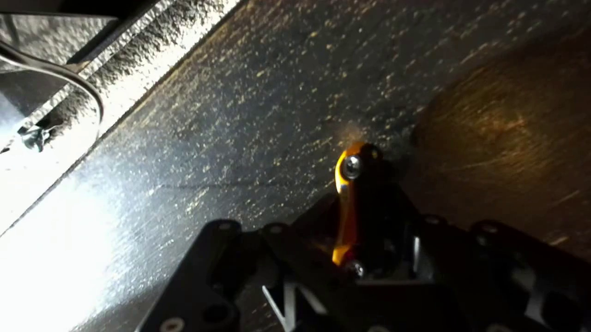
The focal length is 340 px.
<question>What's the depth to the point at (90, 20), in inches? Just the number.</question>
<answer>6.8</answer>
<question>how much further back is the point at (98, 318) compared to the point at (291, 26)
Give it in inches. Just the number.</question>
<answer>3.6</answer>
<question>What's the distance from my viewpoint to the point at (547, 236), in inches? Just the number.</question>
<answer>7.3</answer>
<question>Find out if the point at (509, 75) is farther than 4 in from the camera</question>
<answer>Yes</answer>
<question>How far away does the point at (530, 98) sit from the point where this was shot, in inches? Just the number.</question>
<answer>6.3</answer>
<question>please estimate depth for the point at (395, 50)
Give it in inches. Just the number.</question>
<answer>6.2</answer>
